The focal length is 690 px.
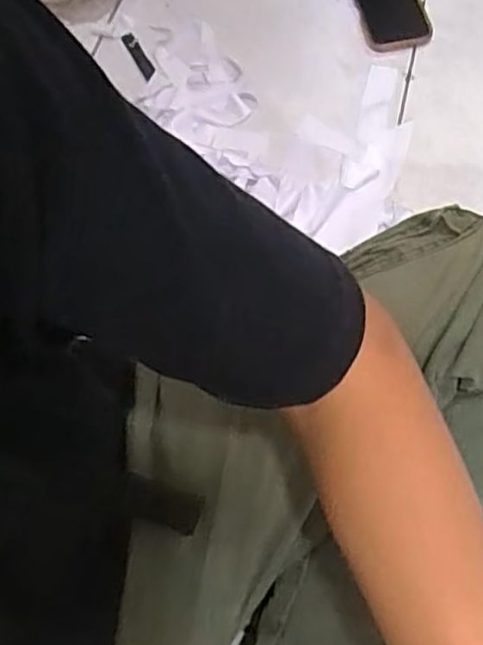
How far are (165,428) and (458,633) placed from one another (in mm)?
256

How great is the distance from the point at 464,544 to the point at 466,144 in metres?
0.554

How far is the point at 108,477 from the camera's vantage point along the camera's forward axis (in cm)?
49.4

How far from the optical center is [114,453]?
494 mm

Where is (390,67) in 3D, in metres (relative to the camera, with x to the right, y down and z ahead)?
(0.187, -0.320, 0.817)

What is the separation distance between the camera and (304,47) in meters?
0.857

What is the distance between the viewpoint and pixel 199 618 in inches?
18.63

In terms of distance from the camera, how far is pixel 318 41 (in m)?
0.873

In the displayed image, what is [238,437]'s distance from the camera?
0.493 meters

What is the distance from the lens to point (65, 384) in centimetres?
49.3

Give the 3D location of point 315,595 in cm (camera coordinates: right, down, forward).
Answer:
(5.4, 18.6, 49.7)

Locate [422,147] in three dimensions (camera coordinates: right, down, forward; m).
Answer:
(0.208, -0.201, 0.753)

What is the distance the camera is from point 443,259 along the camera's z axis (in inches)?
18.80

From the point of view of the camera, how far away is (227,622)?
477 millimetres
